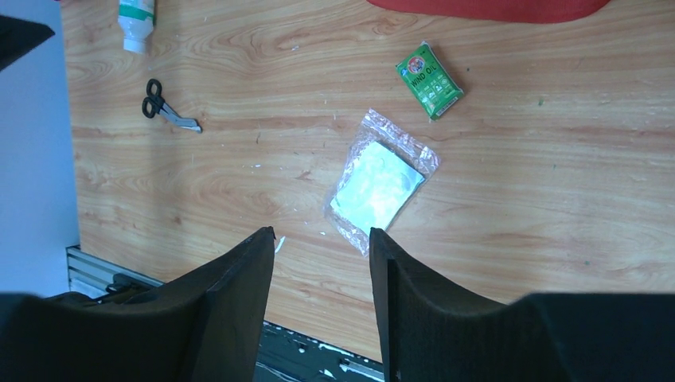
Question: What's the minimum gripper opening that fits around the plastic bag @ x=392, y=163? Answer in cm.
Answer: ~7.7 centimeters

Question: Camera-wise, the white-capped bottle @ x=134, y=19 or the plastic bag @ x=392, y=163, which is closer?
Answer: the plastic bag

